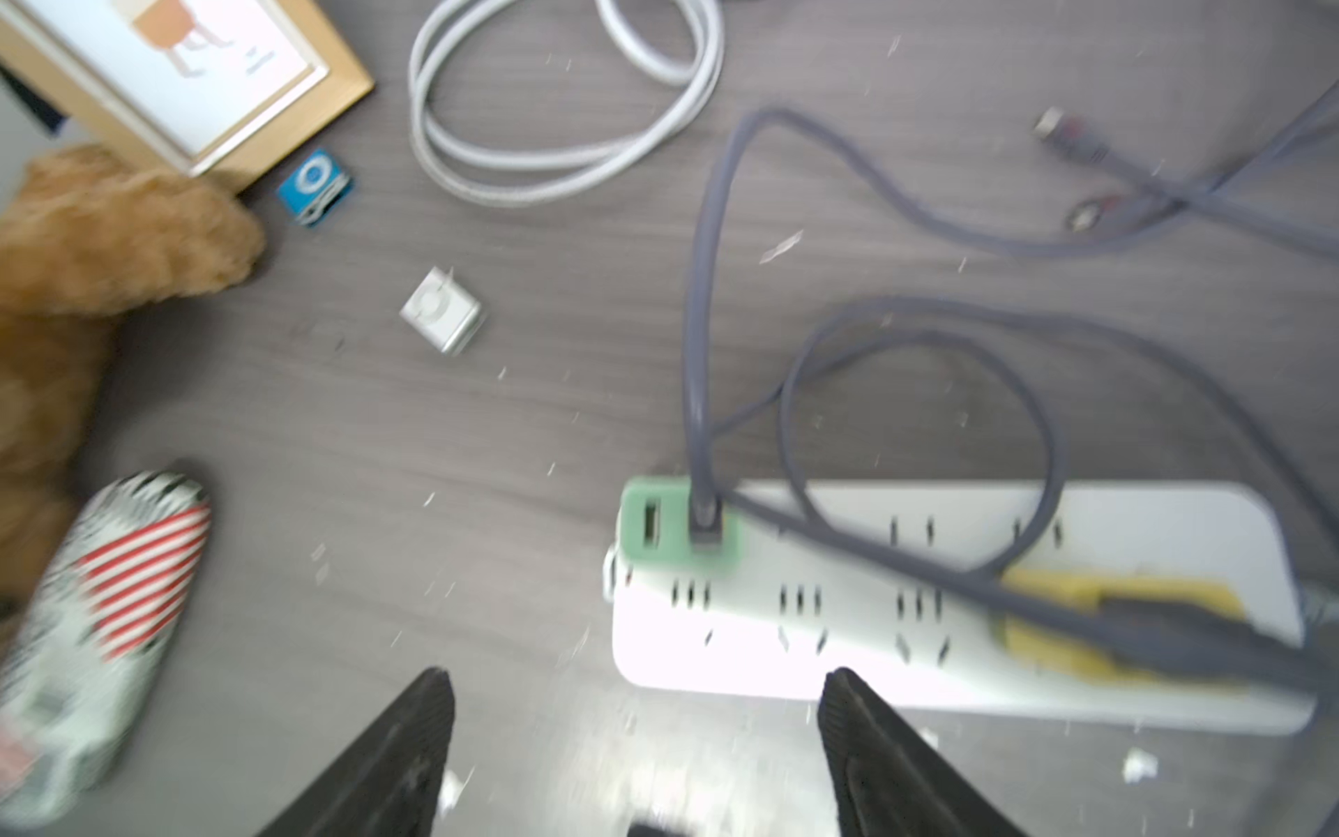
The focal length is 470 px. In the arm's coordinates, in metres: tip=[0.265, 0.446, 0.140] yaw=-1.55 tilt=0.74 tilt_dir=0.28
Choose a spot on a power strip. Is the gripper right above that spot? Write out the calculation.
Power strip: pixel (725, 651)
Going straight down, the gripper lands at: (702, 623)
Gap right in the picture ≈ 0.008 m
Gap up in the picture ≈ -0.009 m
Picture right, in the arm's axes = (cos(yaw), sin(yaw)) = (cos(-1.55), sin(-1.55)) = (0.021, -1.000)
Picture up, in the arm's axes = (-sin(yaw), cos(yaw)) = (1.000, 0.021)
Move = gap right × picture right + gap up × picture up = 0.008 × (0.021, -1.000) + (-0.009) × (1.000, 0.021) = (-0.009, -0.008) m
Target = tip + move = (0.265, 0.446) + (-0.009, -0.008) = (0.256, 0.438) m
Length of the move = √((-0.009)² + (-0.008)²) = 0.012 m
Lined up (within 0.02 m)? 0.012 < 0.02, so yes
